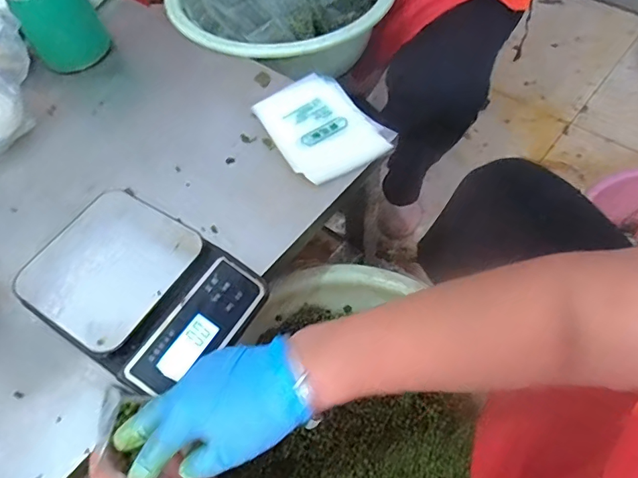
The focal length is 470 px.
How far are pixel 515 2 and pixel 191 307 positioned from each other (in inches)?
32.11

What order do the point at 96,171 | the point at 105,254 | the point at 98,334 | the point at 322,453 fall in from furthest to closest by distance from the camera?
the point at 96,171 > the point at 322,453 > the point at 105,254 > the point at 98,334

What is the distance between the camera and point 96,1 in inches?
30.68

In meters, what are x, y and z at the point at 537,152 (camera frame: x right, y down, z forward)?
(0.542, -0.214, 1.160)

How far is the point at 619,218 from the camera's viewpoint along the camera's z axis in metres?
1.010

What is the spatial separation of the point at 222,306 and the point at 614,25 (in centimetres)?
149.1

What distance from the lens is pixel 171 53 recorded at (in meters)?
0.715

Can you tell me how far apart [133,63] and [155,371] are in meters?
0.507

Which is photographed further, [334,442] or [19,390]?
[334,442]

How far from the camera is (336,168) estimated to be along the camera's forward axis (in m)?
0.555

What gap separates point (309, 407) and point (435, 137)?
0.677 m

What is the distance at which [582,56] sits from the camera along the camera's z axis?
1299 mm

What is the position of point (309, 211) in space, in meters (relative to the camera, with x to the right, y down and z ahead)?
(-0.011, -0.032, 0.538)

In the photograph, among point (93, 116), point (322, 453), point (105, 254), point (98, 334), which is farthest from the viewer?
point (93, 116)

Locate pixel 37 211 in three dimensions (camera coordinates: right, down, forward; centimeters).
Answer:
(-34.7, -3.4, 57.4)

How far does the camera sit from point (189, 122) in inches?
25.45

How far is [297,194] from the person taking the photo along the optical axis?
0.552 metres

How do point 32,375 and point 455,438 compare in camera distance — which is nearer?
point 32,375

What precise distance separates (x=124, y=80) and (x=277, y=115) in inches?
10.65

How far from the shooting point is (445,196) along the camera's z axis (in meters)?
1.076

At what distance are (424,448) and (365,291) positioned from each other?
0.662 ft

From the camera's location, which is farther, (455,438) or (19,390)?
(455,438)

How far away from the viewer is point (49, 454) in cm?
41.4
